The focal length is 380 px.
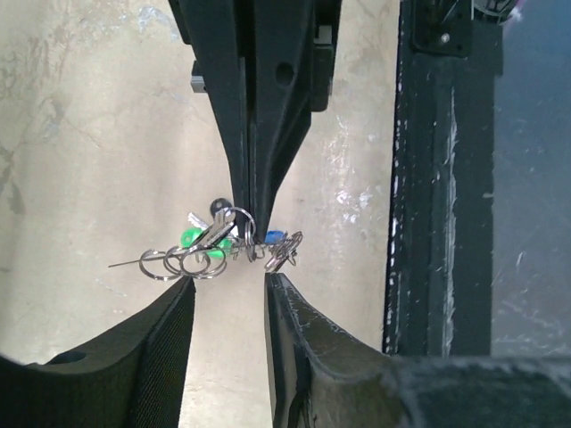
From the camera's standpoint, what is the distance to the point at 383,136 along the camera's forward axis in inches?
16.93

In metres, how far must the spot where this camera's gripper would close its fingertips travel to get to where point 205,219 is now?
0.239

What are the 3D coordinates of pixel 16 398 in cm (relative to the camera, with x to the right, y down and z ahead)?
(-2.9, 2.0, 3.8)

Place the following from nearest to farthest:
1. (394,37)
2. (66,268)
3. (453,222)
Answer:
(66,268)
(453,222)
(394,37)

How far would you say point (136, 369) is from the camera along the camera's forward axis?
71 millimetres

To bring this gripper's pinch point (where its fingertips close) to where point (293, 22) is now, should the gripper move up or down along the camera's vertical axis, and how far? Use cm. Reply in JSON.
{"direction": "up", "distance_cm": 9.6}

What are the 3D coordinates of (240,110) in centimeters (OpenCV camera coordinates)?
(-1.9, -4.4, 16.2)

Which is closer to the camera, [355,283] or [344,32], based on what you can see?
[355,283]

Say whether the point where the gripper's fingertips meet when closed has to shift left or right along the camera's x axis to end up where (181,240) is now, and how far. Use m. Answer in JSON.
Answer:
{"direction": "left", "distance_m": 0.082}

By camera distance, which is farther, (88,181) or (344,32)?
(344,32)

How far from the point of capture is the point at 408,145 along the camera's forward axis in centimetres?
43.1

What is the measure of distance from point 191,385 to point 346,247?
0.666 ft

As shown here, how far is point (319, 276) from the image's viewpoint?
391 mm

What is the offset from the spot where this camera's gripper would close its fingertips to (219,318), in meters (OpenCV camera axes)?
(-0.044, 0.075, 0.218)

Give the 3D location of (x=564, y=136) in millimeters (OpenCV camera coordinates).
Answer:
(320, -89, 465)

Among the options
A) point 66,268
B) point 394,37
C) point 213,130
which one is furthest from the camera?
point 394,37

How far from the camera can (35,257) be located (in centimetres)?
34.1

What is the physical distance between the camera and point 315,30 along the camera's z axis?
6.91 inches

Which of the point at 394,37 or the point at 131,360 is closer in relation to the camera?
the point at 131,360

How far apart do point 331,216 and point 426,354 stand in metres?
0.168

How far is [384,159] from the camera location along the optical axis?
426 millimetres

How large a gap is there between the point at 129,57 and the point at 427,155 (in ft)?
1.104

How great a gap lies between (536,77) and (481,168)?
14.1 cm

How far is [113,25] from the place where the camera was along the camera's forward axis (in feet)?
1.286

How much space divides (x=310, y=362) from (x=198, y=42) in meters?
0.129

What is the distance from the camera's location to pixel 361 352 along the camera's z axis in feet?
0.266

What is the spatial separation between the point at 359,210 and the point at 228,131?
0.267 meters
